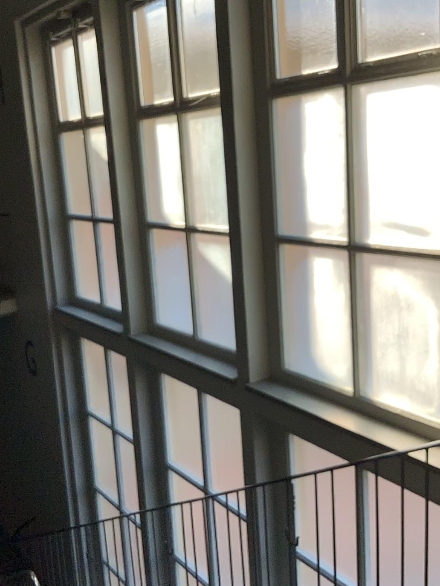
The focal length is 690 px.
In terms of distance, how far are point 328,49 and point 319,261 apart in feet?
3.90

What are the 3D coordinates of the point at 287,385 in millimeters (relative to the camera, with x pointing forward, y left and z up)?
(4194, -409, -561)

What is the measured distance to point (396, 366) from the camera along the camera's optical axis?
137 inches

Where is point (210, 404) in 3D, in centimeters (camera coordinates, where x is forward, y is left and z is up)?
(471, 6, -76)

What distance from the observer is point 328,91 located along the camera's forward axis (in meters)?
3.60

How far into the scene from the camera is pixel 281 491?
4.46 metres

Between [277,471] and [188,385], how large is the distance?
0.88 meters

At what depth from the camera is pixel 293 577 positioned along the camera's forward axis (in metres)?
4.49

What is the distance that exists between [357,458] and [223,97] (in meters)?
2.17

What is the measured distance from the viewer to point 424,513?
3.50m

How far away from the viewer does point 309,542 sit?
14.2ft

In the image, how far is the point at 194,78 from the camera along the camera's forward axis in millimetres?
4848

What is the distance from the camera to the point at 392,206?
334 cm

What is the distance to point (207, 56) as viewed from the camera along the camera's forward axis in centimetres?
474

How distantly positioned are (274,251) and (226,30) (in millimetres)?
1314

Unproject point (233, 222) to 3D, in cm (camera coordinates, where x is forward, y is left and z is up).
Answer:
(412, -8, 42)
